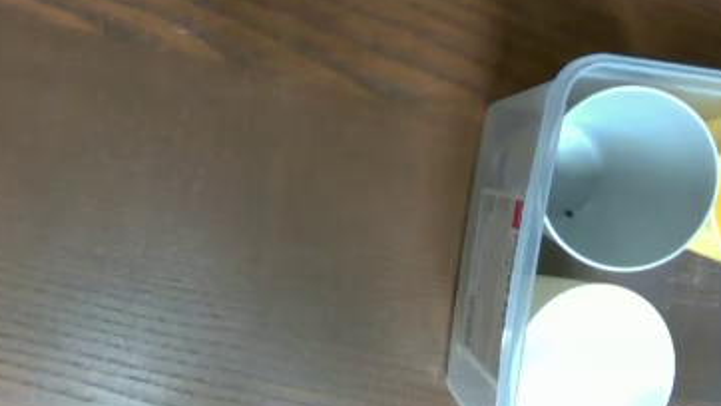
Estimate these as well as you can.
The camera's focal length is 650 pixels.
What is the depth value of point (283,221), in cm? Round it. 33 centimetres
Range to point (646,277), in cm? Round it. 38 centimetres
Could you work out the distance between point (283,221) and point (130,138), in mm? 86 millimetres
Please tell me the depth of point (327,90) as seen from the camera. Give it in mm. 331 millimetres
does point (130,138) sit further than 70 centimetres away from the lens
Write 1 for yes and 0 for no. 0
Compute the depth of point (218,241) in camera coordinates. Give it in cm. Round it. 33 centimetres
